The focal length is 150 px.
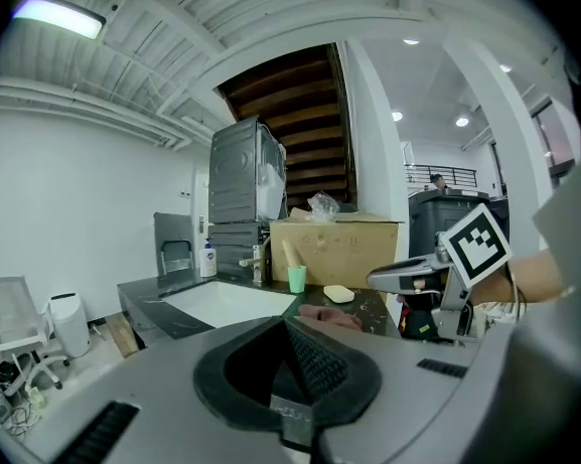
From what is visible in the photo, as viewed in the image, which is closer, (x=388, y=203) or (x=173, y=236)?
(x=388, y=203)

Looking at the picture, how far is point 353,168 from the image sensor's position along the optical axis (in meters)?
2.282

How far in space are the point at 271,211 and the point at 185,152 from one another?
239.6 centimetres

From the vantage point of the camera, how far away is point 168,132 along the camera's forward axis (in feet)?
5.087

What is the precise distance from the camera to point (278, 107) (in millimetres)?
1462

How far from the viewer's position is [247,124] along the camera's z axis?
102.3 centimetres

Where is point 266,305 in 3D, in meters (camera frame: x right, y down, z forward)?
(-0.085, 0.267, 0.511)

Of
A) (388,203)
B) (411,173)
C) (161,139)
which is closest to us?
(388,203)

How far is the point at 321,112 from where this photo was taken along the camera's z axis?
1439mm

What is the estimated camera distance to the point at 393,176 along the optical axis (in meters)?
0.688

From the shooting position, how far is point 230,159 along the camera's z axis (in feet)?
3.519

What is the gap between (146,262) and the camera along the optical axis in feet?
5.232

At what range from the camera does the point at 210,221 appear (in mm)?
1143

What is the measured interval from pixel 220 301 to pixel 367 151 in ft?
5.015

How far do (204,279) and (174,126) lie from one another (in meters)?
2.311

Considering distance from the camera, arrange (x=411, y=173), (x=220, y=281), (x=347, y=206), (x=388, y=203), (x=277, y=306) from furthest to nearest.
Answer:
1. (x=411, y=173)
2. (x=347, y=206)
3. (x=388, y=203)
4. (x=220, y=281)
5. (x=277, y=306)

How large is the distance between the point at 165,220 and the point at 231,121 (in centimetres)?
166.7

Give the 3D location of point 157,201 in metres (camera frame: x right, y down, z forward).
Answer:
(-1.961, -0.479, 1.791)

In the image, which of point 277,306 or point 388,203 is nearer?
point 277,306

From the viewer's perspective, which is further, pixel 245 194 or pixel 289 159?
pixel 289 159

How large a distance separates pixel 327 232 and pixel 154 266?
2442 mm

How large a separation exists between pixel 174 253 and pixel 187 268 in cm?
34.4

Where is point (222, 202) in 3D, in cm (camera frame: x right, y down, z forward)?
(-52.5, -23.0, 110.1)
